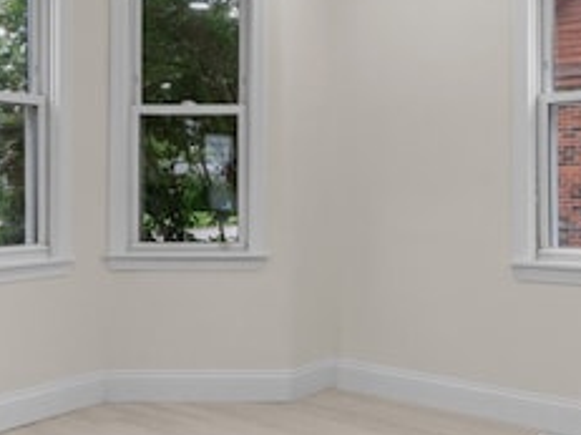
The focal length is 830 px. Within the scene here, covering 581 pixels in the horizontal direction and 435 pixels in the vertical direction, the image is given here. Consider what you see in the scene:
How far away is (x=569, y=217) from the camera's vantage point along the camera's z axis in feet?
12.6

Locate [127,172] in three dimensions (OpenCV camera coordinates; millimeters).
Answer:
(-823, -226, 4141)

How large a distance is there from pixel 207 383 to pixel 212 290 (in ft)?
1.55

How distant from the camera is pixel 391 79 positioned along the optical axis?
4.30m

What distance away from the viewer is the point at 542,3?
3.89 m

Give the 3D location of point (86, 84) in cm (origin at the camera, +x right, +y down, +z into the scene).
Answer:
(-100, -65, 403)

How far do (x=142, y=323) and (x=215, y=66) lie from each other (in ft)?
4.48

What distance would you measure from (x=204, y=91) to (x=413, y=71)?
1.07 m

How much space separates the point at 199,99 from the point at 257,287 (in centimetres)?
101

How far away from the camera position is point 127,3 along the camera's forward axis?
4.12 meters

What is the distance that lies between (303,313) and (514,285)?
1080mm

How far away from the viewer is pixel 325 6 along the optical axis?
4.51 meters

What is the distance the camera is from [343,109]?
4.51 m

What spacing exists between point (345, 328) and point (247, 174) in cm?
100

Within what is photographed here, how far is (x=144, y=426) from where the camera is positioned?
148 inches

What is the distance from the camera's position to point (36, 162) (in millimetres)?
3927

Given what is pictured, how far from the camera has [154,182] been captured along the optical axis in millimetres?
4267

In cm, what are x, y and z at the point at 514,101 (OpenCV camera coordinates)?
(102, -53, 387)
